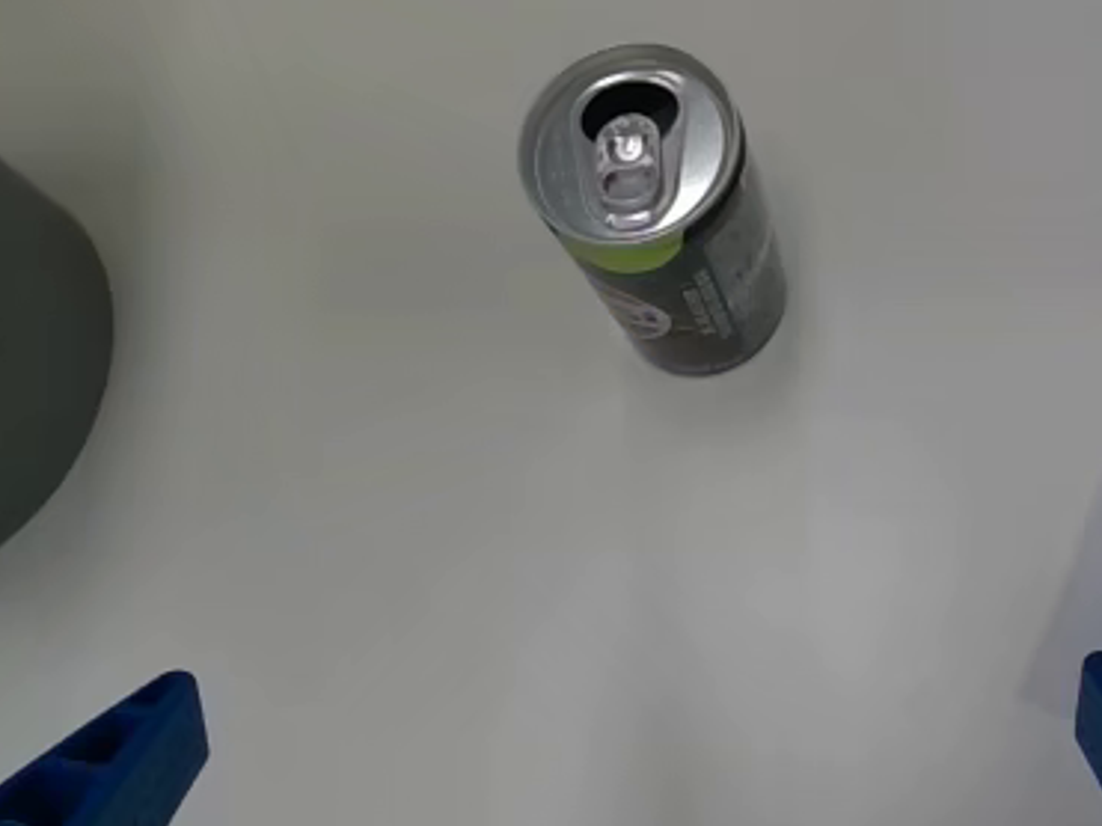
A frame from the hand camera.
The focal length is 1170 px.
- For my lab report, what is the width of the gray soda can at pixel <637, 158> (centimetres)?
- Approx. 4.6 centimeters.
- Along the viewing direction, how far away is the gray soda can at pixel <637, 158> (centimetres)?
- Approx. 26.7 centimeters.
